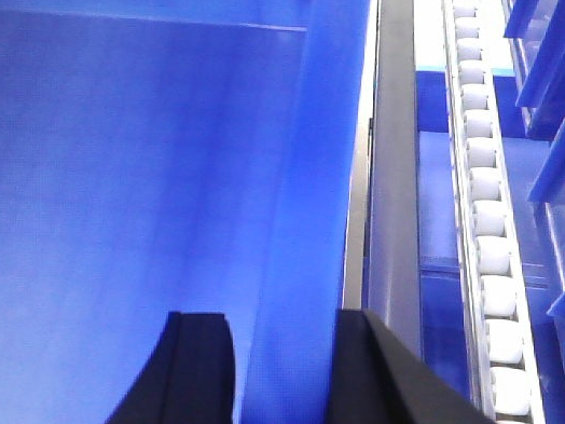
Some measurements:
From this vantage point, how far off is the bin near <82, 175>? 299 mm
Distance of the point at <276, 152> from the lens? 306 mm
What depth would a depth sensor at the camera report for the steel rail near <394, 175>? 427 mm
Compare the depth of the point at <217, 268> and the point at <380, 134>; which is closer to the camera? the point at <217, 268>
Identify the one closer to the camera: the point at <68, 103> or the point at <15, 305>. the point at <15, 305>
